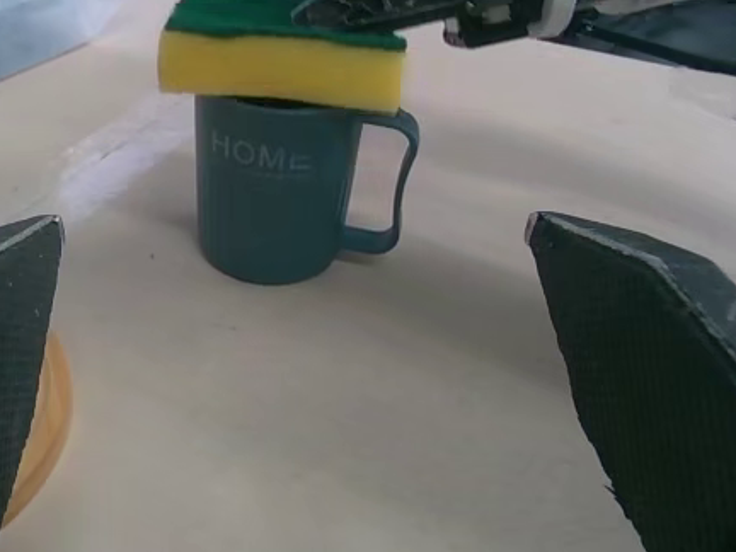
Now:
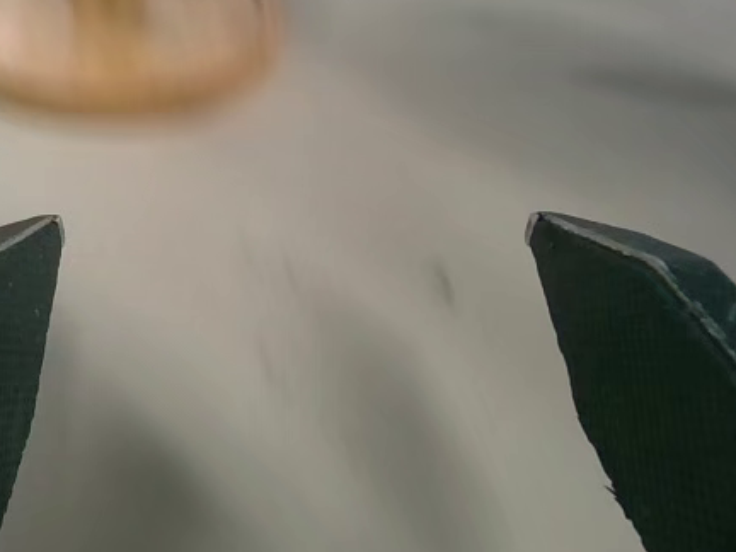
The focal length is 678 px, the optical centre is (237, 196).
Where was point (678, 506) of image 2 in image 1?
on the gripper
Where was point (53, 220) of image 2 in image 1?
on the gripper
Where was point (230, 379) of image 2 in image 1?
out of view
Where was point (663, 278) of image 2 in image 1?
on the gripper
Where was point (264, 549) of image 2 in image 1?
out of view
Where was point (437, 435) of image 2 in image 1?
out of view
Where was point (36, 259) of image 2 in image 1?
on the gripper
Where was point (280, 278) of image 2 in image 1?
out of view
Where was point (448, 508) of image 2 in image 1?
out of view
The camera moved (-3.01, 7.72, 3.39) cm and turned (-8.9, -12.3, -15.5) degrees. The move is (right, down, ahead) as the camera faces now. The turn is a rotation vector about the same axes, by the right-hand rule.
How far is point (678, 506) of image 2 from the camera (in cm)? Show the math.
In image 1: it moves with the camera, so can't triangulate
Depth: about 6.8 cm
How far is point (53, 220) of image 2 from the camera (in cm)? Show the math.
In image 1: it moves with the camera, so can't triangulate
Depth: about 9.9 cm
